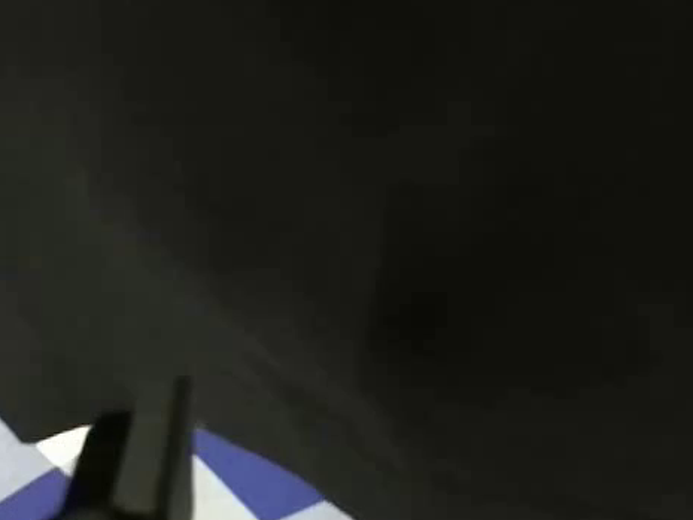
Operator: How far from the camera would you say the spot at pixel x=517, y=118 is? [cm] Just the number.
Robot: 16.3
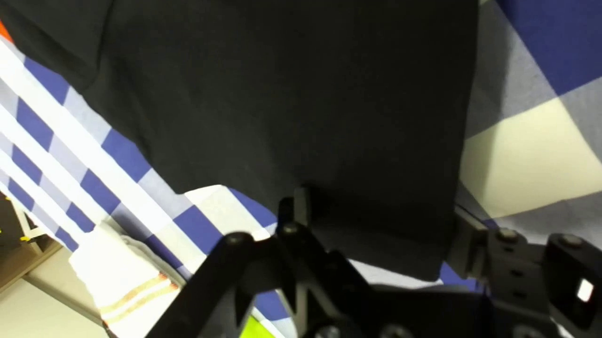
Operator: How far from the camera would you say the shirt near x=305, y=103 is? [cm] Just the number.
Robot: 13.9
